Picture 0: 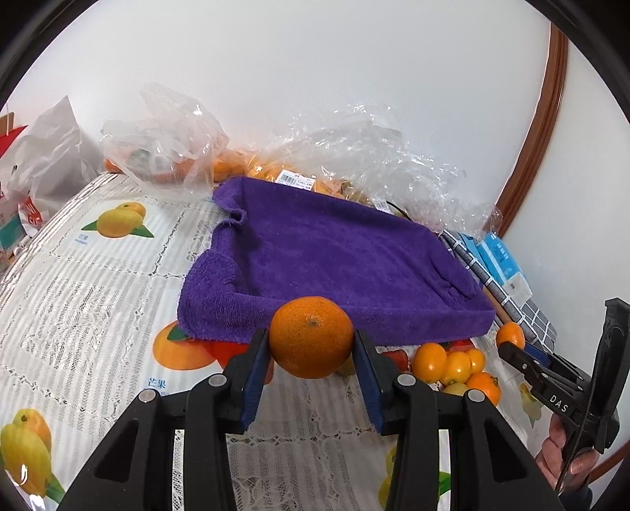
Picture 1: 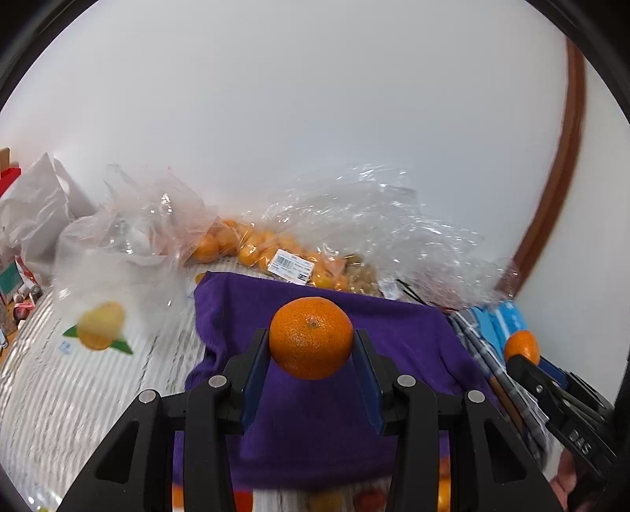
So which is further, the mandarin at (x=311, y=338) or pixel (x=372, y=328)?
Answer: pixel (x=372, y=328)
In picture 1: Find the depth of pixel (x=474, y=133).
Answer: 0.345 m
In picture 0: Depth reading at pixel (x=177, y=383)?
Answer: 0.117 m
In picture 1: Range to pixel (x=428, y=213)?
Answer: 0.438 m
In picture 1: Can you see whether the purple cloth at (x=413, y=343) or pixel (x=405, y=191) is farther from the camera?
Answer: pixel (x=405, y=191)
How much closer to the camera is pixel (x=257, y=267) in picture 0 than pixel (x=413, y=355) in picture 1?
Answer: 0.072 m
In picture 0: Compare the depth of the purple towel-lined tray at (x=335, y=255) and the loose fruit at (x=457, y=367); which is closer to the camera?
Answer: the loose fruit
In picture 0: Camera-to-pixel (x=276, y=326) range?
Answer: 0.109 m
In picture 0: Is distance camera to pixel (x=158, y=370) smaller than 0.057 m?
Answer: nope
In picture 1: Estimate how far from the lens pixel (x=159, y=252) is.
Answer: 0.191 m
